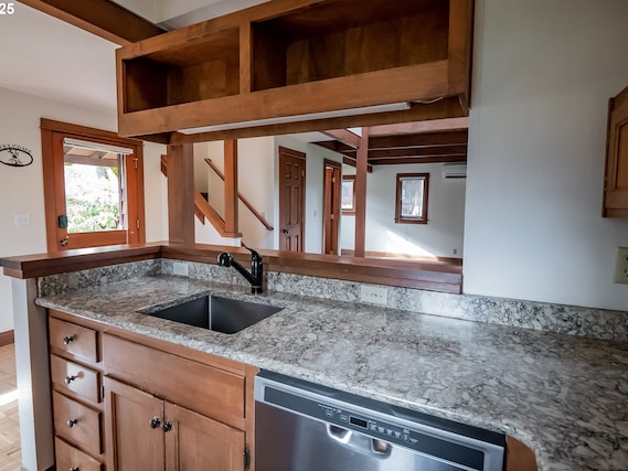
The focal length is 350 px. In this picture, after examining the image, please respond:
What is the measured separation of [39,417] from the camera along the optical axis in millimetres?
1583

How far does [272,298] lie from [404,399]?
898 millimetres

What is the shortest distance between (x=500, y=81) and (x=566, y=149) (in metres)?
0.33

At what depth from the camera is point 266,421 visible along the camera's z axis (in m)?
1.01

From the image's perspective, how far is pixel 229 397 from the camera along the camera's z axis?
42.6 inches

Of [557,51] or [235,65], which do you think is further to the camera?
[235,65]

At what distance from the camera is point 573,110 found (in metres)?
1.15

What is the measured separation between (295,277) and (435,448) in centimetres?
101

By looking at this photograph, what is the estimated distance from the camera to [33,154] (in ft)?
11.1

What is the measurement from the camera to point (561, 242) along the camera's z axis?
1200 mm

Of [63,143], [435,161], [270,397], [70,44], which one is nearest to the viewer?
[270,397]

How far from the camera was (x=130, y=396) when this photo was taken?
4.29 ft

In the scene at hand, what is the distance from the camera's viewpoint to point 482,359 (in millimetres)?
993

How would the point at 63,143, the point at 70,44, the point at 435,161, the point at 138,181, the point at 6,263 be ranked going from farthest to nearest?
the point at 435,161 > the point at 138,181 > the point at 63,143 > the point at 70,44 > the point at 6,263

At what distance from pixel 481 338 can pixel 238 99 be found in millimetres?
1186

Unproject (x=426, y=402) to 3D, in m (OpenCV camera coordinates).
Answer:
(0.26, 0.38, 0.78)

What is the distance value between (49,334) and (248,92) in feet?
4.64

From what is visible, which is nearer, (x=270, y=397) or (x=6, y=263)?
(x=270, y=397)

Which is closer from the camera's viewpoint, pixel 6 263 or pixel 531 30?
pixel 531 30

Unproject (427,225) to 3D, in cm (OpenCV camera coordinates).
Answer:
(264, -23, 798)

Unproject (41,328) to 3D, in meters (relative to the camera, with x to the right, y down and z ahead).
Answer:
(-1.23, 0.42, 1.57)

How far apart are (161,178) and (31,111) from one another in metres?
1.52

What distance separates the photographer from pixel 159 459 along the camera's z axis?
1.26m
